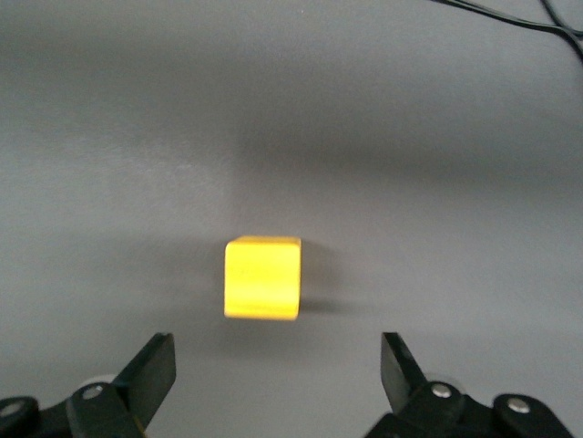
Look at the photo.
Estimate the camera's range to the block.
Approx. 231 mm.
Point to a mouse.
Not visible.
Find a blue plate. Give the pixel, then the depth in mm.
No blue plate visible.
